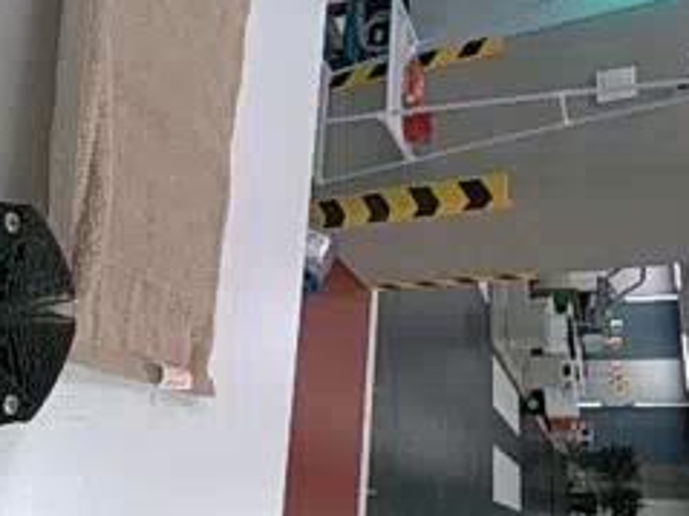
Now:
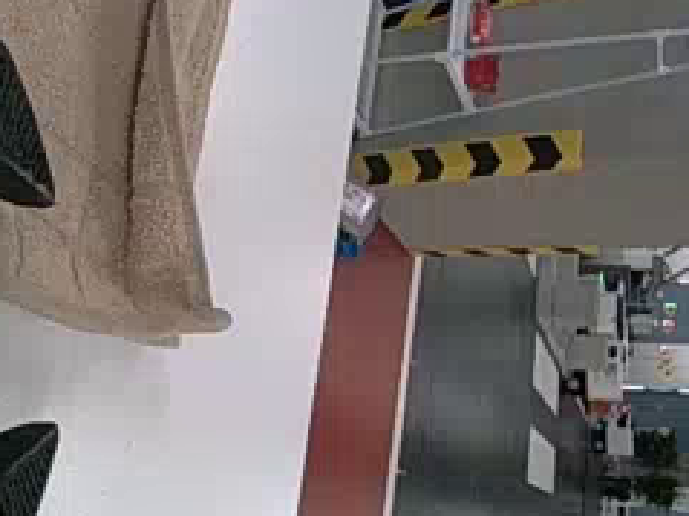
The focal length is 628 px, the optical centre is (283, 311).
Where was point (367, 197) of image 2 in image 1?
[324, 239]
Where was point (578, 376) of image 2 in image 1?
[536, 395]
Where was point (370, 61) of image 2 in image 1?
[321, 122]
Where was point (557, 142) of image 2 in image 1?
[487, 185]
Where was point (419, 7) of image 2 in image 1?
[361, 69]
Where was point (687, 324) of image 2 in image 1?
[635, 340]
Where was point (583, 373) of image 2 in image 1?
[541, 392]
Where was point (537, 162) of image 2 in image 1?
[471, 203]
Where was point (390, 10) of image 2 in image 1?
[335, 71]
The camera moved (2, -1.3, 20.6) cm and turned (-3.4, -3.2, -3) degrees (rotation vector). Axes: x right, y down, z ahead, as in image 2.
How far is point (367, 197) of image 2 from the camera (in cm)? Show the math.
Match in image 1: (324, 239)
Lens distortion: small
Corrected for the turn = (324, 239) rotated by (3.4, 3.2, 3) degrees = (365, 204)
Disparity in y = 204 - 197 = 7 px, too small to triangulate
Estimated depth ≈ 213.5 cm
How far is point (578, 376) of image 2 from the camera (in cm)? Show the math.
Match in image 1: (536, 395)
Lens distortion: small
Corrected for the turn = (536, 395) rotated by (3.4, 3.2, 3) degrees = (572, 373)
Disparity in x = 572 - 578 = -6 px, too small to triangulate
Estimated depth ≈ 816.5 cm
